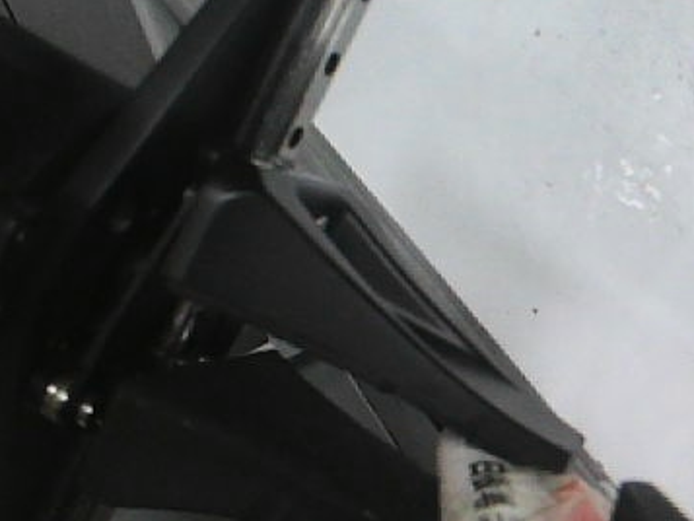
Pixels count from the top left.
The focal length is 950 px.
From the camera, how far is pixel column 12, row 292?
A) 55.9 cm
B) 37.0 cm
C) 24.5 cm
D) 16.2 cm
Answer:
D
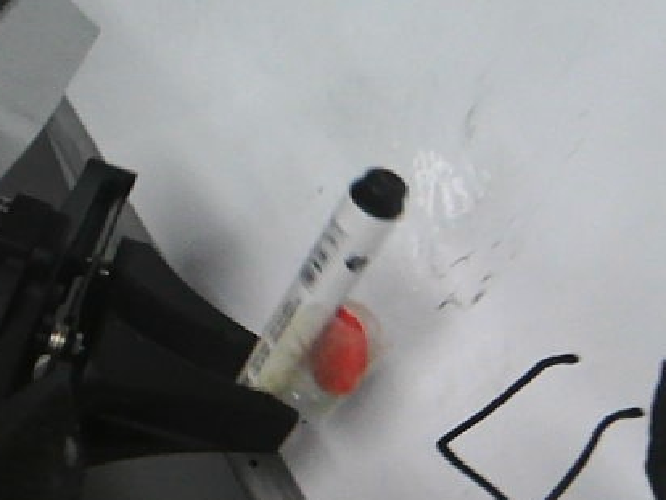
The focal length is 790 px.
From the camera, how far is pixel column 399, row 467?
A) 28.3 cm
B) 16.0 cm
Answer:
A
